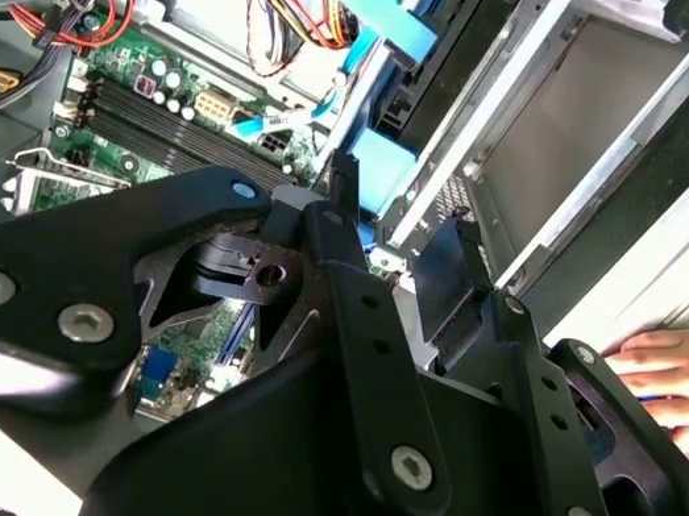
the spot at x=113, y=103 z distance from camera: 31.2 centimetres.
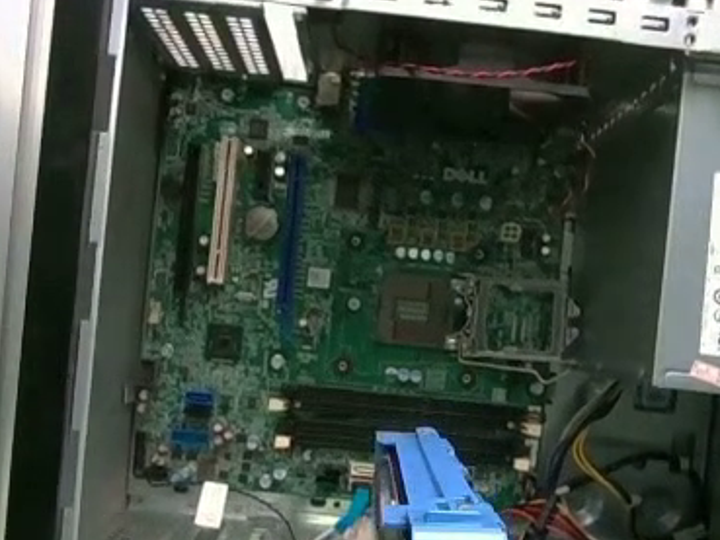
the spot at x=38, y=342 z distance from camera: 30.4 centimetres.
